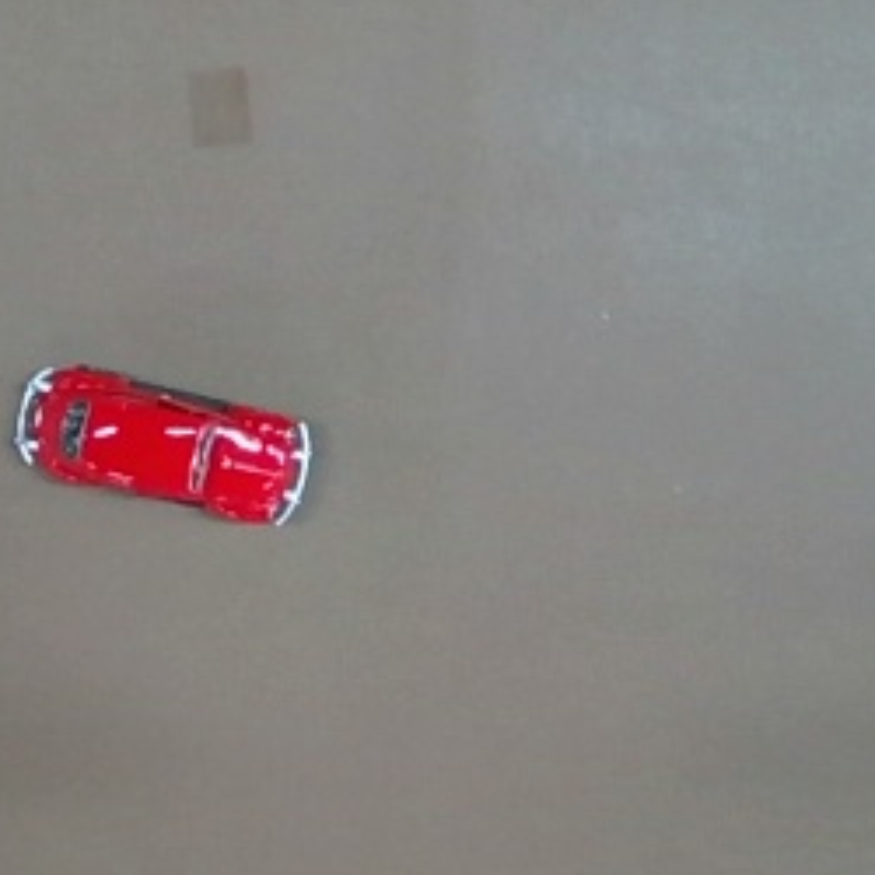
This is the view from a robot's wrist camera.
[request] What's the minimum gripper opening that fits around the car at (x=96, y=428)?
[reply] Approximately 4.4 cm.
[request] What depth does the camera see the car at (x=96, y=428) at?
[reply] Roughly 53.8 cm from the viewpoint.
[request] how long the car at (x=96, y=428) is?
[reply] It comes to about 11.9 cm.
